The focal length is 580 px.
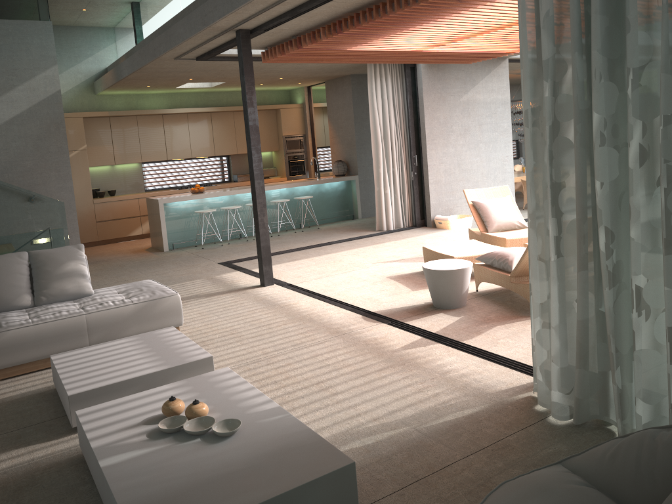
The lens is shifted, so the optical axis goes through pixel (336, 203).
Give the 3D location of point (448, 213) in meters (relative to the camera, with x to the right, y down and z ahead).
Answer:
(2.03, 0.19, 10.44)

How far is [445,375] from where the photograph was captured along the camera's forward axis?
3.87 m

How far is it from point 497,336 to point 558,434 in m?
1.56

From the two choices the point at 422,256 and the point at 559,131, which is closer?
the point at 559,131

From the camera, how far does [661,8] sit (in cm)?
258

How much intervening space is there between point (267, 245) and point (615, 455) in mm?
5219

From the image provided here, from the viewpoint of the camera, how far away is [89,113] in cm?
1105

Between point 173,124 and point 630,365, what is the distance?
35.2 feet

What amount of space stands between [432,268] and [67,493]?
3.45 m

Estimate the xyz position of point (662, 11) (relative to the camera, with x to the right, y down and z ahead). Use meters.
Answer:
(1.40, -0.82, 2.48)

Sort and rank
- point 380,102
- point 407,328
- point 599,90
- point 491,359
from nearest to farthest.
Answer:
point 599,90 → point 491,359 → point 407,328 → point 380,102

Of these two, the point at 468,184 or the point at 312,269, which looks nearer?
the point at 312,269

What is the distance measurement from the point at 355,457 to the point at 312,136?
11.0m

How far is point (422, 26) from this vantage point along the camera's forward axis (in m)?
6.29

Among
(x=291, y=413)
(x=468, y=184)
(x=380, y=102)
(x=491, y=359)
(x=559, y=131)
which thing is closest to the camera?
(x=559, y=131)

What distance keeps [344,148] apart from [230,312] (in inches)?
272

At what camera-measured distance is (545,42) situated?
302 centimetres

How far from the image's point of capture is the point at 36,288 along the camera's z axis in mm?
5120

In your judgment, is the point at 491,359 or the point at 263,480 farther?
the point at 491,359

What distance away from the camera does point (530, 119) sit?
3.11 m

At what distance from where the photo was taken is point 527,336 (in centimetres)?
452

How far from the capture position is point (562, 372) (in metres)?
3.10

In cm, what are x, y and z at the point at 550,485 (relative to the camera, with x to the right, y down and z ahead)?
(66, 87, 179)
